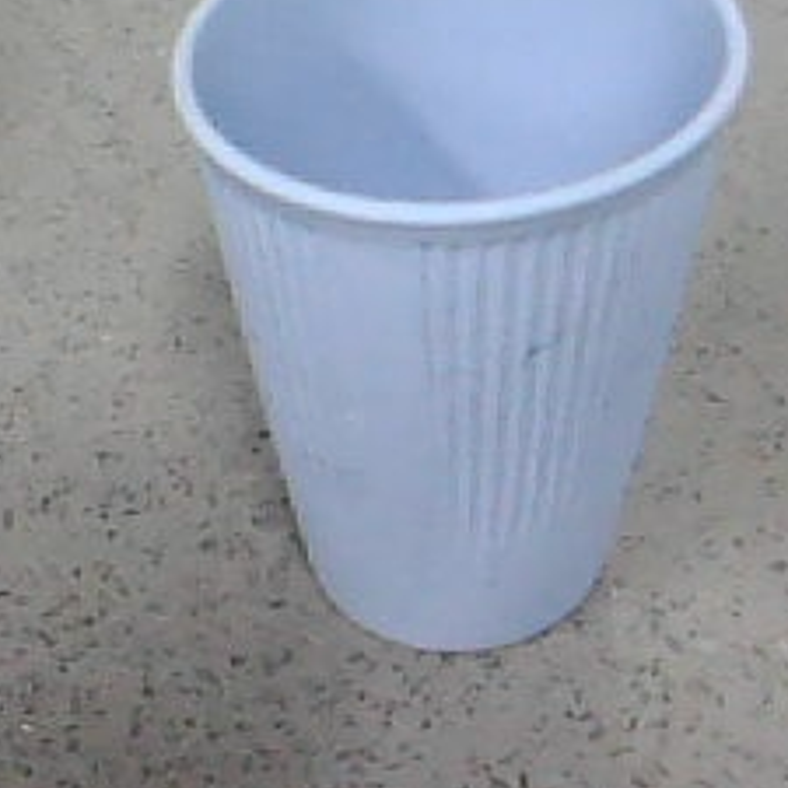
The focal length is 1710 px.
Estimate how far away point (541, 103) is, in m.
0.285
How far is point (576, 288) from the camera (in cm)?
23.7
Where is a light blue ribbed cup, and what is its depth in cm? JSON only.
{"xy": [457, 113], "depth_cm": 29.2}
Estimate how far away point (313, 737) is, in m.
0.300
